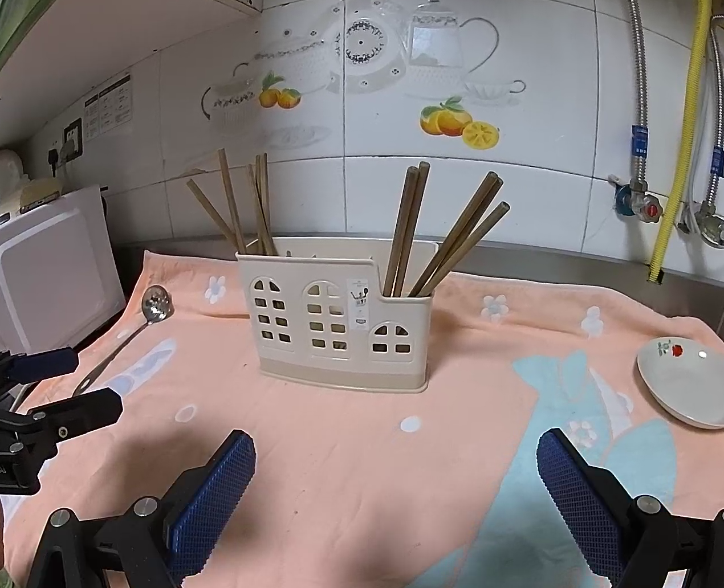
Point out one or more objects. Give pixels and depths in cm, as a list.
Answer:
- metal slotted spoon [131,334]: 48.7 cm
- cream utensil holder [337,317]: 32.8 cm

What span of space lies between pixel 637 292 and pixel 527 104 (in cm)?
29.6

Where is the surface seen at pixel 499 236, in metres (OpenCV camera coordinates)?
(0.181, -0.080, 0.438)

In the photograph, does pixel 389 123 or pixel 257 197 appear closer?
pixel 257 197

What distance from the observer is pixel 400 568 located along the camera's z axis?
0.180 meters

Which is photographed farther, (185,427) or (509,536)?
(185,427)

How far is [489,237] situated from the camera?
0.442m

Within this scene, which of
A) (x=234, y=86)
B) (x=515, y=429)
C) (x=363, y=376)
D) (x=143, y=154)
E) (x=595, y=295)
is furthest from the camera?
(x=143, y=154)

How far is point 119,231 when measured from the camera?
596 millimetres

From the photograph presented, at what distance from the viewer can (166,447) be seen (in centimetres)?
28.2

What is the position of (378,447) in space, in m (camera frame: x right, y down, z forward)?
(0.013, 0.133, 0.285)

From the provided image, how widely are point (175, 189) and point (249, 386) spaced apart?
38.1cm

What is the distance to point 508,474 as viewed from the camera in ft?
0.803

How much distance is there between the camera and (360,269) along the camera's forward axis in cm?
30.2

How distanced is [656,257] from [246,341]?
589 mm

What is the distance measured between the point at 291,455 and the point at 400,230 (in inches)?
8.22

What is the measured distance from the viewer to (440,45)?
0.355 metres

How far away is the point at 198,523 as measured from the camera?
0.066 meters
